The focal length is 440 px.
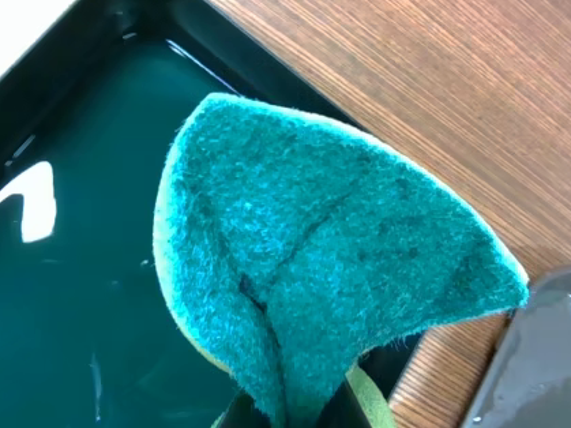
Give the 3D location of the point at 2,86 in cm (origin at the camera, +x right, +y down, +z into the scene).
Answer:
(-9.9, -4.5, 15.8)

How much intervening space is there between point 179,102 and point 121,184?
4.7 centimetres

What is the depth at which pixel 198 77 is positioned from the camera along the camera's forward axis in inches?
8.36

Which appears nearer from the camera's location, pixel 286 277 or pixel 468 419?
pixel 286 277

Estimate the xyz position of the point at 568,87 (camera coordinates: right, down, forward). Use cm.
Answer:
(18.4, -8.2, 28.2)

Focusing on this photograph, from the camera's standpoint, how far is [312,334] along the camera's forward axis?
0.273 ft

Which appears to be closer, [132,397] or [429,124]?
[132,397]

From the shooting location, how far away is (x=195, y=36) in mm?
198

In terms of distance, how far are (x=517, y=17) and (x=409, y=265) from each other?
0.271 meters

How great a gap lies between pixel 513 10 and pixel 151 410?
30.9cm

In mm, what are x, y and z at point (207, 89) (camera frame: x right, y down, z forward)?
(-37, -59, 214)

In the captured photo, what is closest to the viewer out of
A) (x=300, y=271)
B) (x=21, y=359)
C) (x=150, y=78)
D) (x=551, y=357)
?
(x=300, y=271)

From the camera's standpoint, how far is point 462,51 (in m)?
0.264

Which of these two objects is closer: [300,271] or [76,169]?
[300,271]

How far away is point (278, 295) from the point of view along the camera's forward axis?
8.6 cm

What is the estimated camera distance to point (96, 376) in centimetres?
18.4

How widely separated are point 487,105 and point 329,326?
22.8 centimetres

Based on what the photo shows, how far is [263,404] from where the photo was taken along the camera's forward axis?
0.073m

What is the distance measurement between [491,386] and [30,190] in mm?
245

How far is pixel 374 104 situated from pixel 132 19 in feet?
0.413

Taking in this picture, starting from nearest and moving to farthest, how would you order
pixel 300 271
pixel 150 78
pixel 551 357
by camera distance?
pixel 300 271 → pixel 150 78 → pixel 551 357

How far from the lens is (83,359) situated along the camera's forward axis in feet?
0.604

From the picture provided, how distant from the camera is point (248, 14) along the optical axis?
0.231 m
